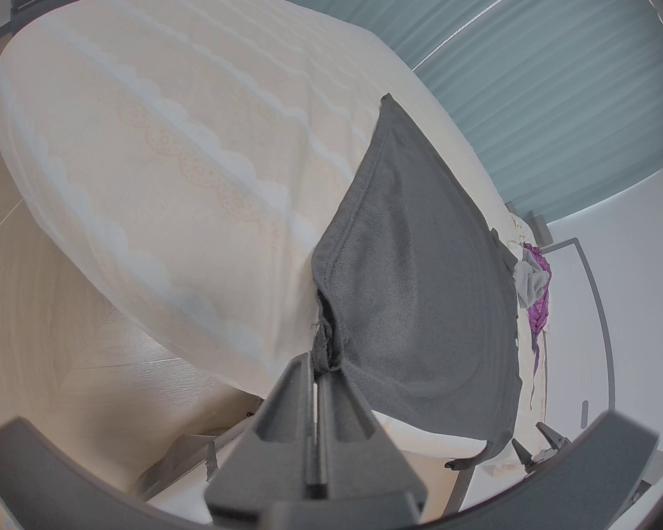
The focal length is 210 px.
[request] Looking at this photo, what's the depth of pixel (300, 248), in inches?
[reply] 5.0in
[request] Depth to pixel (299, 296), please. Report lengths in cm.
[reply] 12.0cm
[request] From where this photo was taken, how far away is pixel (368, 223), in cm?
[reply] 16.5cm
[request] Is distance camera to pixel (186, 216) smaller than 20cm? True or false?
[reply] True
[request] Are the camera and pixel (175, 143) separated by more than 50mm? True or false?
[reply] True
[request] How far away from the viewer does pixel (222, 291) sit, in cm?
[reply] 9.8cm
